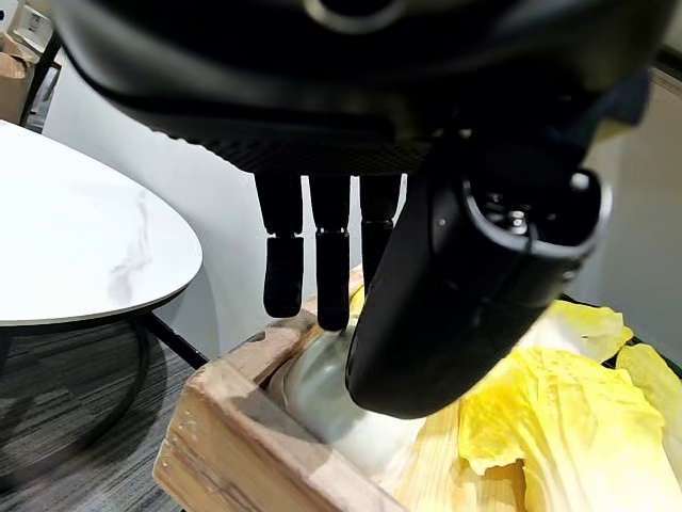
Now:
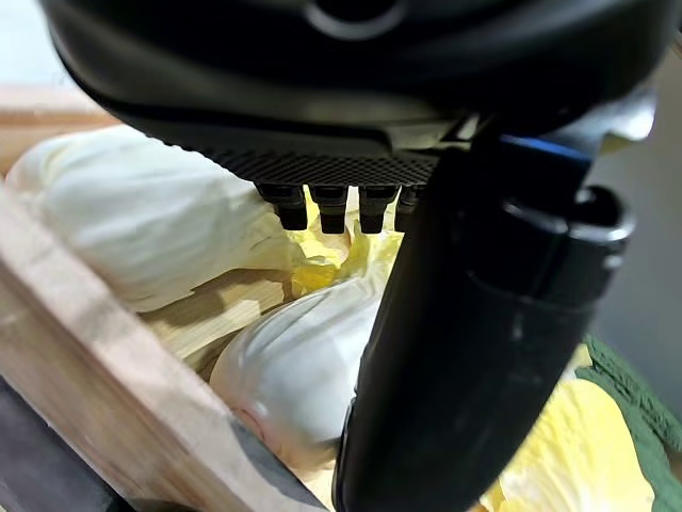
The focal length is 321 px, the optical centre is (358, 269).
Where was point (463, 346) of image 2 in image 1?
on the gripper
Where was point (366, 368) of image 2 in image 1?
on the gripper
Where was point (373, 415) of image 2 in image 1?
on the gripper
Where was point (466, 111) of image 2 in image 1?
on the gripper
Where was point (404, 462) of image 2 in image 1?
on the gripper
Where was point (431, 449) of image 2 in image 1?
on the gripper
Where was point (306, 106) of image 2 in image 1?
on the gripper
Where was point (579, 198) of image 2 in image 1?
on the gripper
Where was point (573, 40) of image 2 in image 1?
on the gripper
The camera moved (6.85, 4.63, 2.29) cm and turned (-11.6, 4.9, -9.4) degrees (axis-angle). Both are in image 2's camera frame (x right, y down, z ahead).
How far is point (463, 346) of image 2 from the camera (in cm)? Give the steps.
Match in image 1: it moves with the camera, so can't triangulate
Depth by eye ≈ 4.6 cm
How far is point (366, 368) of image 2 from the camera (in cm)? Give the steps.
Match in image 1: it moves with the camera, so can't triangulate
Depth by eye ≈ 6.2 cm
